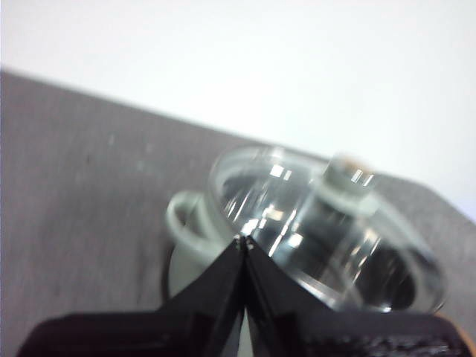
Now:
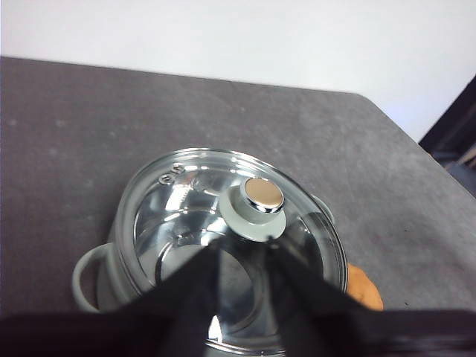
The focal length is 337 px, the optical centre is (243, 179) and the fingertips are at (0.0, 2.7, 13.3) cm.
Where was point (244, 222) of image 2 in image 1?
[338, 192]
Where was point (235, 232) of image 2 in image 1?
[328, 204]
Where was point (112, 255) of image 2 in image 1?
[203, 204]
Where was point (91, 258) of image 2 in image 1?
[183, 204]
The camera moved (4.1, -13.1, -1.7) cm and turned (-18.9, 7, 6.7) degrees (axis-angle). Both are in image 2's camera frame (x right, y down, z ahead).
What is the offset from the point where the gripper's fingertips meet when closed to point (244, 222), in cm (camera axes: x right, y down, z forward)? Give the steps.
Match in image 1: (338, 192)
Lens distortion: small
With the camera's turn undone = (338, 192) rotated by (18.9, -7, -6.7) degrees = (292, 70)
Shift in y = 70 - 222 = -152 px
Pixels from centre = 70 - 179 = -109 px
Depth = (focal length × move down - pixels from centre × move ahead) / shift = (337 × (-13.1) - (-109) × (-1.7)) / (-152) = (-4414.7 - 185.3) / (-152) = -4600 / (-152) = 30.3 cm
Right of the camera = (x - centre x) × depth / focal length = (244 - 243) × 30.3 / 337 = 0.1 cm
Down from the camera = (y - centre y) × depth / focal length = (222 - 179) × 30.3 / 337 = 3.9 cm
Offset = (right, down, depth) - fingertips = (0.1, 3.9, 30.3) - (0.0, 2.7, 13.3) = (0.1, 1.2, 17.0) cm
Between the fingers? no
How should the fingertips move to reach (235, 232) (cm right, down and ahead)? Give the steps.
Match in image 1: (328, 204)
Lens distortion: small
With the camera's turn undone = (328, 204) rotated by (18.9, -7, -6.7) degrees = (283, 84)
Shift in y = 84 - 232 = -148 px
Pixels from centre = 84 - 179 = -95 px
Depth = (focal length × move down - pixels from centre × move ahead) / shift = (337 × (-13.1) - (-95) × (-1.7)) / (-148) = (-4414.7 - 161.5) / (-148) = -4576.2 / (-148) = 30.9 cm
Right of the camera = (x - centre x) × depth / focal length = (235 - 243) × 30.9 / 337 = -0.7 cm
Down from the camera = (y - centre y) × depth / focal length = (232 - 179) × 30.9 / 337 = 4.9 cm
Offset = (right, down, depth) - fingertips = (-0.7, 4.9, 30.9) - (0.0, 2.7, 13.3) = (-0.7, 2.2, 17.6) cm
Between the fingers? no
